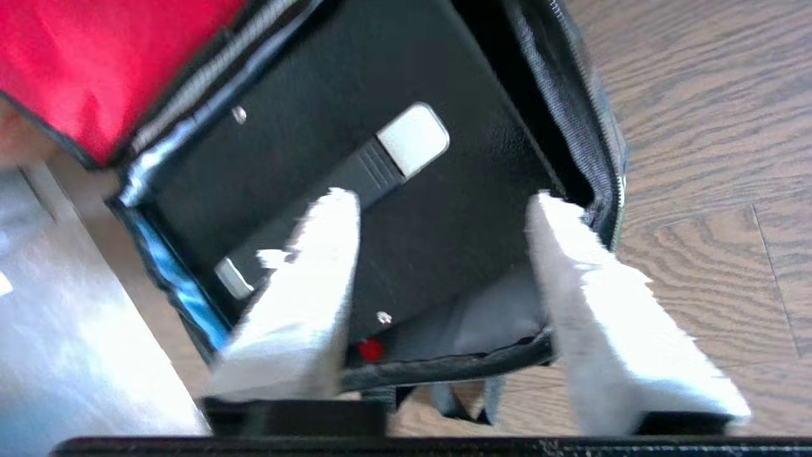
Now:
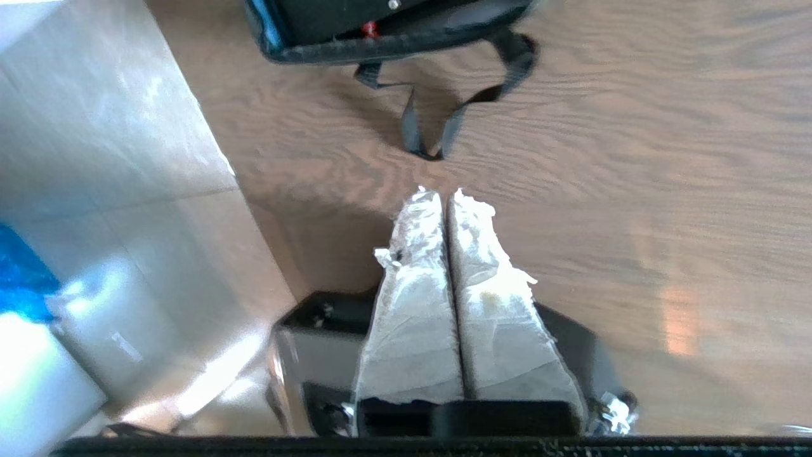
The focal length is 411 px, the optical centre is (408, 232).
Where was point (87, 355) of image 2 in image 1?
out of view
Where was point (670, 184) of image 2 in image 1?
out of view
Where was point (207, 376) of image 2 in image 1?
out of view
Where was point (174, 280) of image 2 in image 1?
out of view
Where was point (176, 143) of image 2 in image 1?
[147, 398]
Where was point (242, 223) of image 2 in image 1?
out of view
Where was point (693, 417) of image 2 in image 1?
out of view
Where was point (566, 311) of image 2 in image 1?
out of view
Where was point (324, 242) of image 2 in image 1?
out of view
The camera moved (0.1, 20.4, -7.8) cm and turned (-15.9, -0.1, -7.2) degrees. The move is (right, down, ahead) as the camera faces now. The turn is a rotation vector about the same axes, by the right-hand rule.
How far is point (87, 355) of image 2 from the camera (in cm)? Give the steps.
In image 1: out of view, so can't triangulate
Estimated depth ≈ 182.7 cm
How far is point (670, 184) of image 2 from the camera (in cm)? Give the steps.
In image 1: out of view, so can't triangulate
Estimated depth ≈ 46.9 cm
